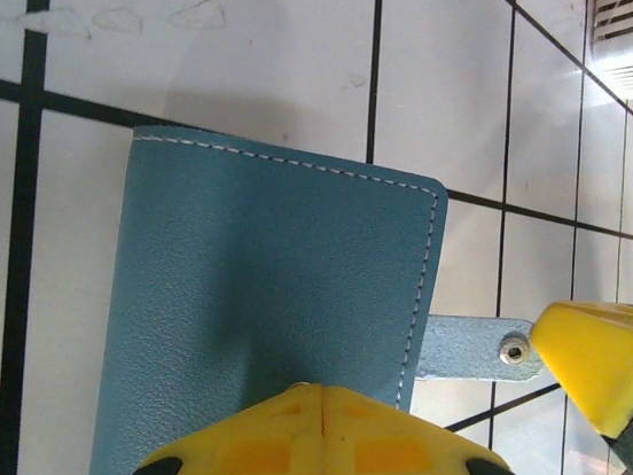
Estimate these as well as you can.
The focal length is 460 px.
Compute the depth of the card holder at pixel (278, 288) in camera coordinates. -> ~0.091 meters.
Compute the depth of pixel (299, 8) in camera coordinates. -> ~0.133 meters.
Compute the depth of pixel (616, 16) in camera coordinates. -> ~0.289 meters.
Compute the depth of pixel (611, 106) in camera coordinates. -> ~0.332 meters.
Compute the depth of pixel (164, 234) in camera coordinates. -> ~0.088 meters.
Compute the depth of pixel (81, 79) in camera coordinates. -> ~0.094 meters.
